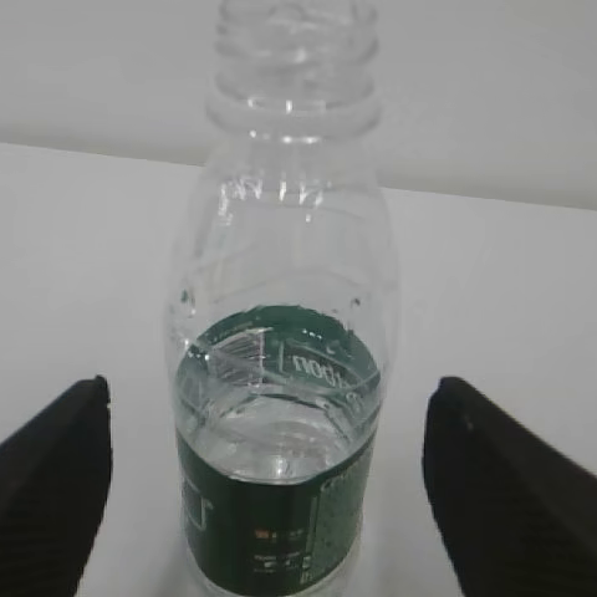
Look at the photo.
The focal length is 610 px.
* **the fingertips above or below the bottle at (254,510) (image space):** Above.
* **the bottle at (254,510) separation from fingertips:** 43 millimetres.
